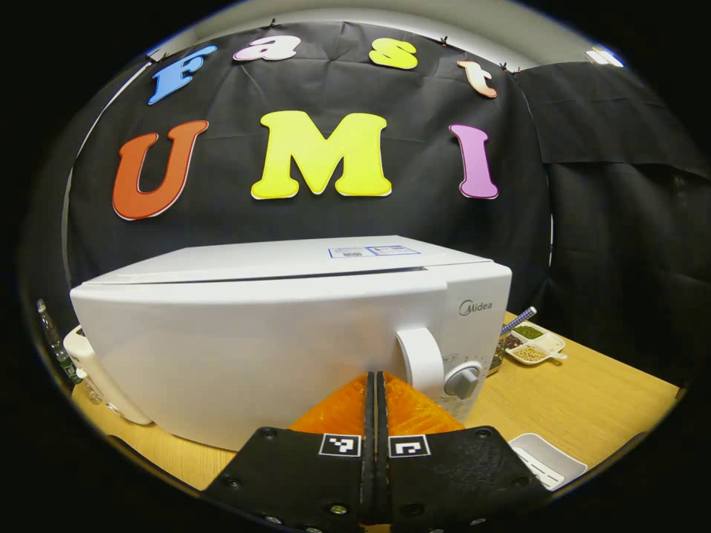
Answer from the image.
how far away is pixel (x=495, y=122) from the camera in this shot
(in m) 0.589 meters
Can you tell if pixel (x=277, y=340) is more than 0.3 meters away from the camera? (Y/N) N
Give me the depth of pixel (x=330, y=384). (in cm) 13.4 centimeters
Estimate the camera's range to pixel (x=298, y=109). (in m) 0.481 meters
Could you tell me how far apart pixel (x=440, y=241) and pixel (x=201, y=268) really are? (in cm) 57.3 centimeters
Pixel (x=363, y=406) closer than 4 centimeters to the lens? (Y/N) N
